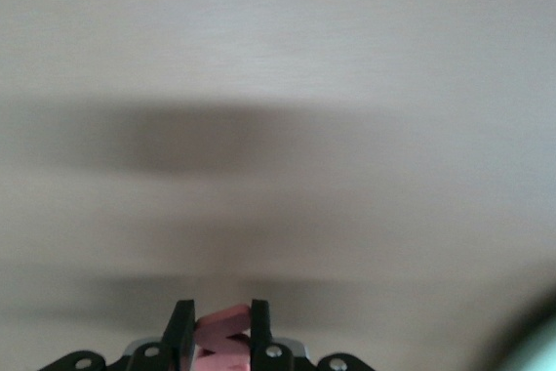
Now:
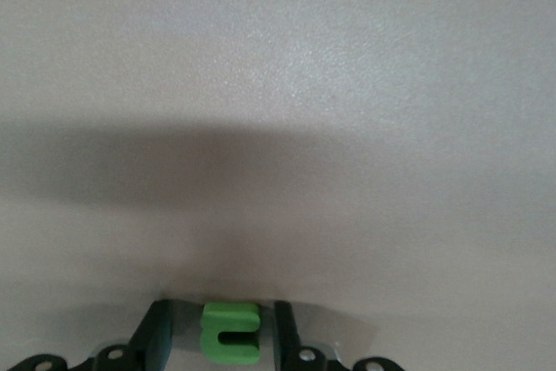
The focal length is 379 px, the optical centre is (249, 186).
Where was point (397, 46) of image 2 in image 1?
[43, 174]
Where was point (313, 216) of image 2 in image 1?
[8, 305]
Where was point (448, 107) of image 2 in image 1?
[96, 218]
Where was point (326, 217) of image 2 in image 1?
[18, 306]
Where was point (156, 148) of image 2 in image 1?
out of view
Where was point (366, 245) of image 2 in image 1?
[55, 325]
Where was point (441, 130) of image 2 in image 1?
[94, 235]
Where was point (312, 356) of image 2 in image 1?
on the gripper
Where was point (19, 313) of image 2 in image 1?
out of view
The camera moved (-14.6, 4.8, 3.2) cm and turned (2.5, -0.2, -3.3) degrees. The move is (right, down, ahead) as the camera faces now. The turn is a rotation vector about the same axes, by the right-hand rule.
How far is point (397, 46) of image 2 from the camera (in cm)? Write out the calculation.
In image 1: (43, 174)
Lens distortion: small
Without the rotation = (43, 174) rotated by (-2.5, 0.2, 3.3) degrees = (45, 179)
Shift in x = 45 - 397 = -352 px
Pixels from centre = 45 - 249 = -204 px
Depth = (focal length * move right - pixels from centre * move ahead) / shift = (379 * (-14.6) - (-204) * 3.2) / (-352) = (-5533.4 - (-652.8)) / (-352) = -4880.6 / (-352) = 13.9 cm
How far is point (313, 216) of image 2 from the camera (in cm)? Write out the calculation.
In image 1: (8, 305)
Lens distortion: small
Without the rotation = (8, 305) rotated by (-2.5, 0.2, 3.3) degrees = (-1, 309)
Shift in x = -1 - 313 = -314 px
Pixels from centre = -1 - 249 = -250 px
Depth = (focal length * move right - pixels from centre * move ahead) / shift = (379 * (-14.6) - (-250) * 3.2) / (-314) = (-5533.4 - (-800)) / (-314) = -4733.4 / (-314) = 15.1 cm
